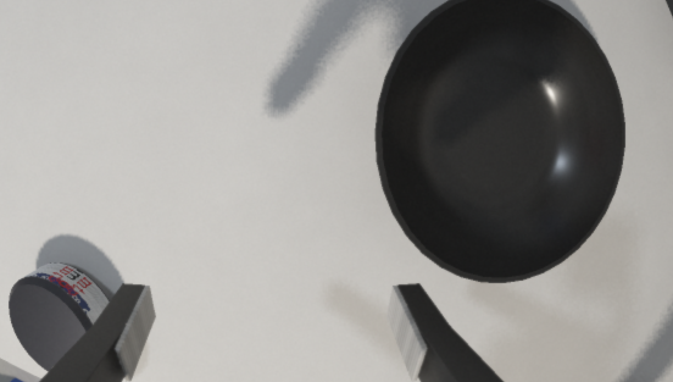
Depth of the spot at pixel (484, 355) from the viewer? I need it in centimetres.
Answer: approximately 23.0 cm
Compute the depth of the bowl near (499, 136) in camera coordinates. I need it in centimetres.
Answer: approximately 19.7 cm
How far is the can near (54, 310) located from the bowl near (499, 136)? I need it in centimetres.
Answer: approximately 28.6 cm
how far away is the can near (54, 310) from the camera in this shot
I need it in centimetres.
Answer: approximately 18.3 cm
